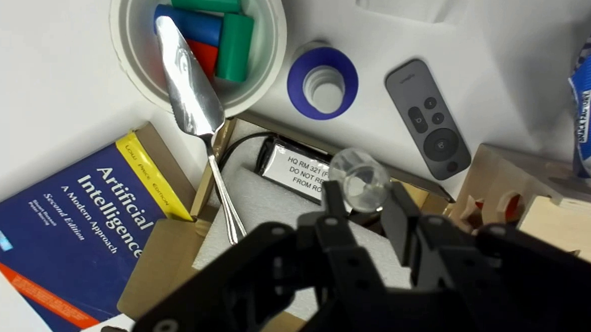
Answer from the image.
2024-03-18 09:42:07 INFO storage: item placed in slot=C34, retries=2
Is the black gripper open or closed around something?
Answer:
It looks mostly closed, with its fingers around a small clear cup.
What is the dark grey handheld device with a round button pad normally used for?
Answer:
Controlling a TV or media player
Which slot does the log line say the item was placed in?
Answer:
Slot C34
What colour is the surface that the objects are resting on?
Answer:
The objects are resting on a white surface.
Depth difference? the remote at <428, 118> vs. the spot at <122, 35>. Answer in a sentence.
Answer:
How much farther the remote at <428, 118> is than the spot at <122, 35> from the camera: 7.6 cm.
